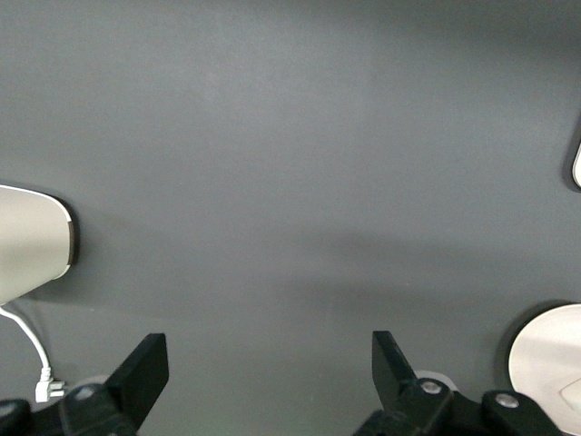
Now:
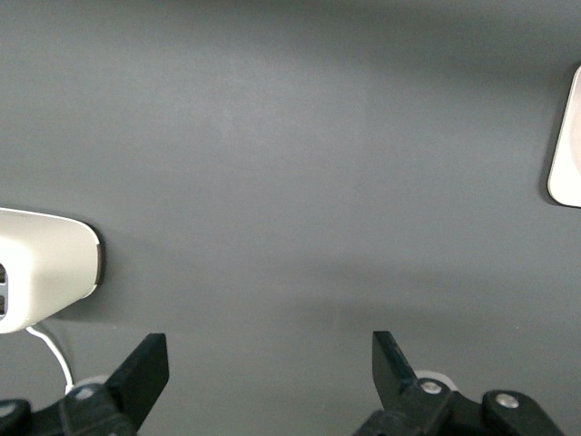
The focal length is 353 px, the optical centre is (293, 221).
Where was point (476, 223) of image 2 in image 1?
[487, 210]
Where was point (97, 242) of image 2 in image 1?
[69, 218]
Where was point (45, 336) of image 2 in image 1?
[17, 317]
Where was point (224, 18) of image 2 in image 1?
out of view
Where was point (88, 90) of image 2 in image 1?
[53, 45]
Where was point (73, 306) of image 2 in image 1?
[45, 286]
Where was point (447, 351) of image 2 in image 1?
[446, 347]
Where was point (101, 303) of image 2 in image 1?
[75, 284]
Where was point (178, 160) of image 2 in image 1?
[157, 130]
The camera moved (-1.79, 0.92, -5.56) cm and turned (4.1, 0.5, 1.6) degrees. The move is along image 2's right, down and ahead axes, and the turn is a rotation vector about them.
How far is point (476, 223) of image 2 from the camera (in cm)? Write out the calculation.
Same point in image 1: (487, 210)
Lens distortion: small
Corrected for the turn = (487, 210) rotated by (-4.1, -0.5, -1.6) degrees = (483, 230)
Shift in x = 483 − 476 = 7 px, too small to triangulate
Depth by eye ≈ 56.2 cm
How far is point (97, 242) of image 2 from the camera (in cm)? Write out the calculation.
Same point in image 1: (69, 218)
Lens distortion: small
Corrected for the turn = (69, 218) rotated by (-4.1, -0.5, -1.6) degrees = (64, 250)
Shift in x = 64 − 97 = -33 px
Pixels from centre = 64 − 293 = -229 px
Depth = (focal length × move right − pixels from centre × move ahead) / shift = (353 × (-1.79) − (-229) × (-5.56)) / (-33) = (-631.87 − 1273.24) / (-33) = -1905.11 / (-33) = 57.7 cm
